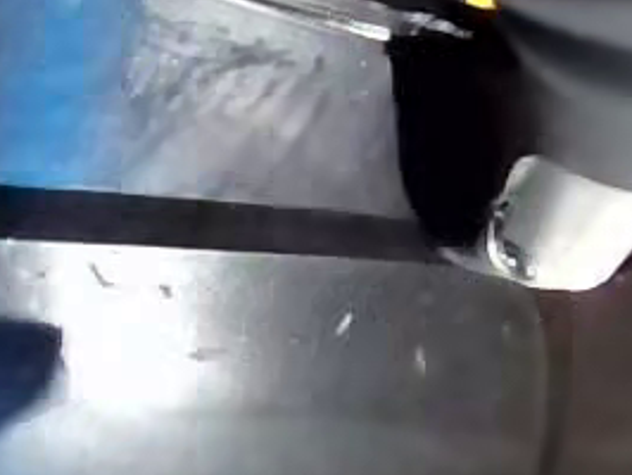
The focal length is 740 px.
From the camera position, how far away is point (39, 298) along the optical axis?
15.1 cm

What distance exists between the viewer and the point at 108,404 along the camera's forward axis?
163mm

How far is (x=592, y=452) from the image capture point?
0.22m

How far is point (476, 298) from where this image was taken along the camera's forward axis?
199 mm

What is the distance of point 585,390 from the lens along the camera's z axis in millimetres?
218

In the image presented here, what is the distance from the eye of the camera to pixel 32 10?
142mm

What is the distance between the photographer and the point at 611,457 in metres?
0.22
